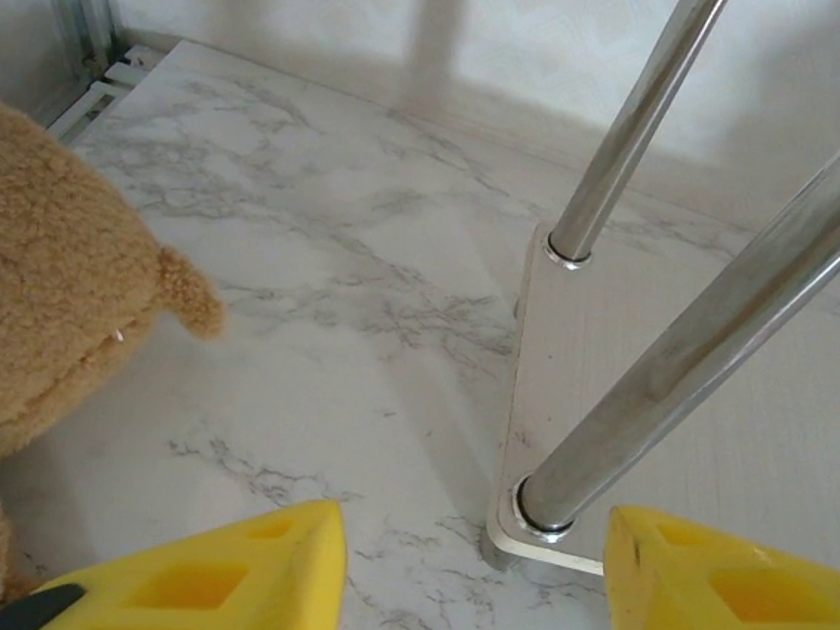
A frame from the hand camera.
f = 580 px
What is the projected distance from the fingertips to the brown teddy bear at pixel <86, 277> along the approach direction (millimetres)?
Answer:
144 mm
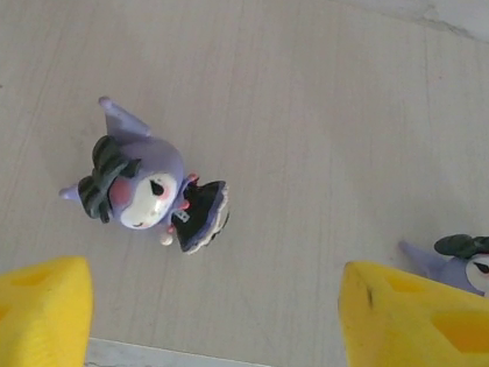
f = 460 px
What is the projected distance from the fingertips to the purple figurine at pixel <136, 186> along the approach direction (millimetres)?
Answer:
68 mm
